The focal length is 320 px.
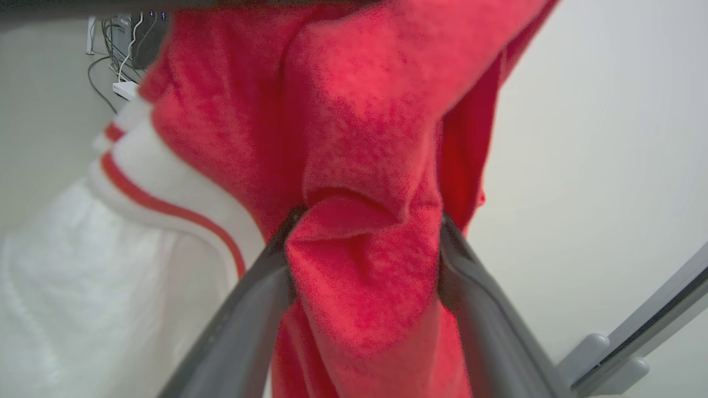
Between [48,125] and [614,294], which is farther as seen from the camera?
[48,125]

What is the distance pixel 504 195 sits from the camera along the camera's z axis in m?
0.593

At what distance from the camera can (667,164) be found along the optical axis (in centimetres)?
44.5

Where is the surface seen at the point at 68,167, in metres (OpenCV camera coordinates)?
(-0.780, -0.086, 0.870)

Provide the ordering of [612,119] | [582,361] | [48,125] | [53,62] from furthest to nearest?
[53,62]
[48,125]
[582,361]
[612,119]

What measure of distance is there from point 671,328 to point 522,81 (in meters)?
0.519

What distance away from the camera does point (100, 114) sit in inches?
45.64

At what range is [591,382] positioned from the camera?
0.606 meters

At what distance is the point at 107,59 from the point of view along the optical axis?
4.878ft

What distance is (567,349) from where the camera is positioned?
61.8 centimetres

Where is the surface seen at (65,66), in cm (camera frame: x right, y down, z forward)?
(-125.4, -57.9, 136.9)

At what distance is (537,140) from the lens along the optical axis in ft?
1.755

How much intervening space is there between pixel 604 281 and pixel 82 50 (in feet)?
7.321

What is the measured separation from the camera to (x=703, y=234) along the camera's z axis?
1.457 ft

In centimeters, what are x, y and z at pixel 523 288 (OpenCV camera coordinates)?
(35.2, 18.7, 62.9)

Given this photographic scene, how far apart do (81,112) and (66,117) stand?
57 mm

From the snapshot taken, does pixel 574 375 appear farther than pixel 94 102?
No

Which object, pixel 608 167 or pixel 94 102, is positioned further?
pixel 94 102

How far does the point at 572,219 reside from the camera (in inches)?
21.32

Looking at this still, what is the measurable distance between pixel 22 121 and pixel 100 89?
0.340 m

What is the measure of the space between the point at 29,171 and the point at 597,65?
128.4 cm

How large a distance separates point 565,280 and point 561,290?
0.081 ft

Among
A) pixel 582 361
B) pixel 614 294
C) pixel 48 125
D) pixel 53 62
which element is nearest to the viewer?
pixel 614 294
